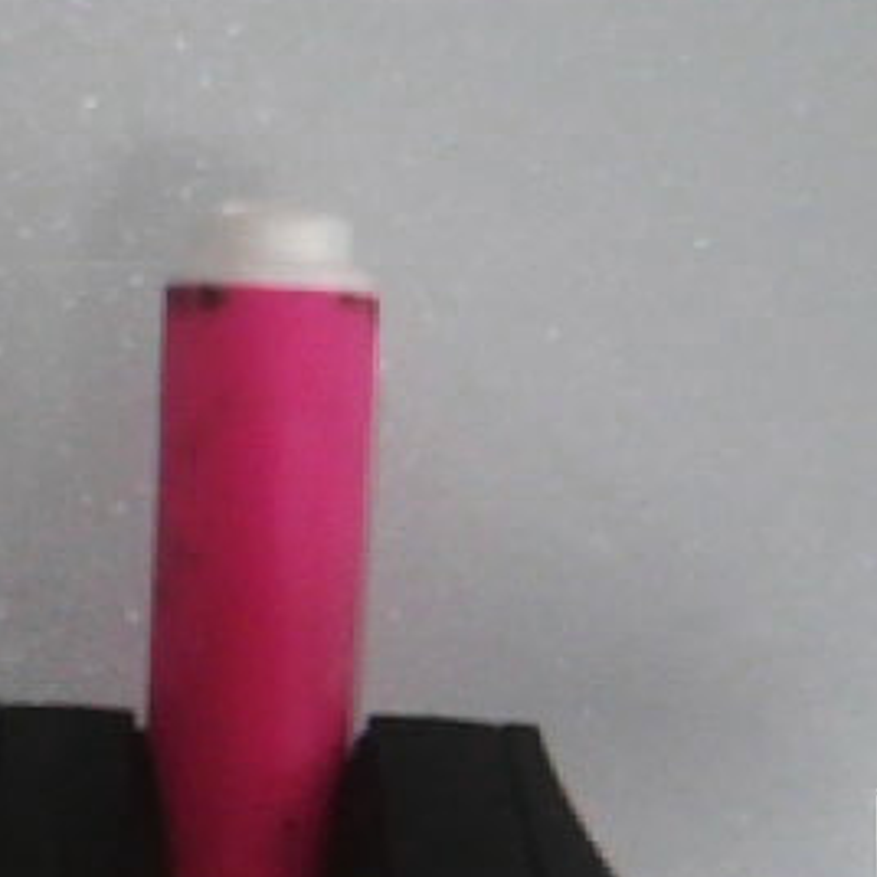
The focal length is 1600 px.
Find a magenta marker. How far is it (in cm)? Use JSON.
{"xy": [266, 557], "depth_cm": 10.5}
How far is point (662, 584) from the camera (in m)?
0.15
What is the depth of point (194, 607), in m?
0.11
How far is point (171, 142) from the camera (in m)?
0.15
